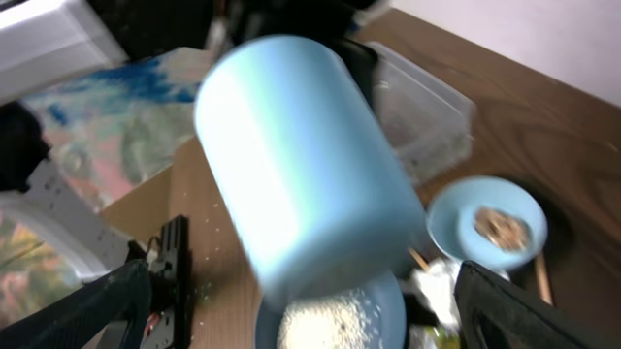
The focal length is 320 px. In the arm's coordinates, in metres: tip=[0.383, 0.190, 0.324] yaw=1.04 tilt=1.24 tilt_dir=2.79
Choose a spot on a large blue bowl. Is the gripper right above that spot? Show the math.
Large blue bowl: at (475, 193)
Going straight down, the gripper lands at: (306, 288)
Error right in the picture ~ 0.089 m
Error up in the picture ~ 0.223 m
Picture right, in the arm's axes = (cos(yaw), sin(yaw)) = (cos(1.04), sin(1.04)) = (0.506, 0.862)
Picture up, in the arm's axes = (-sin(yaw), cos(yaw)) = (-0.862, 0.506)
Move = error right * picture right + error up * picture up = 0.089 * (0.506, 0.862) + 0.223 * (-0.862, 0.506) = (-0.147, 0.190) m
New position = tip + move = (0.383, 0.190) + (-0.147, 0.190) = (0.236, 0.380) m
Distance to move = sqrt((-0.147)**2 + 0.190**2) = 0.240 m
Lined up (within 0.02 m)? 0.240 >= 0.02, so no
